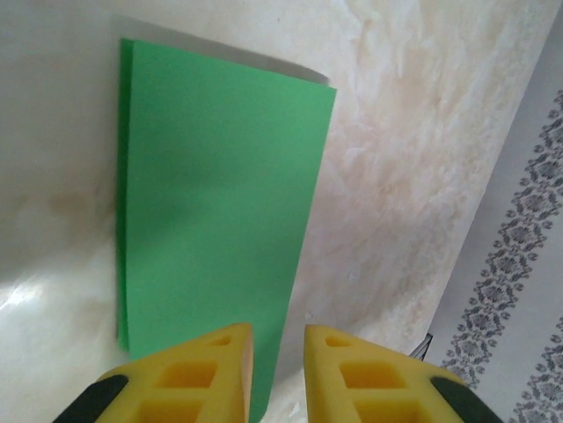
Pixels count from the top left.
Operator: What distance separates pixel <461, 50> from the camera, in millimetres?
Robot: Close to 272 mm.
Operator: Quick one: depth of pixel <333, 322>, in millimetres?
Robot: About 269 mm from the camera.
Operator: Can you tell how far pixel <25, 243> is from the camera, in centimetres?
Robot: About 8.8 cm.
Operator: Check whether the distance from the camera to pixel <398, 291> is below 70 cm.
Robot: yes
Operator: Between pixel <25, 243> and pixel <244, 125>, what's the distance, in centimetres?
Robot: It comes to 7.6 cm.
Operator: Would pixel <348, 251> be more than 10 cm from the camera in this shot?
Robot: yes
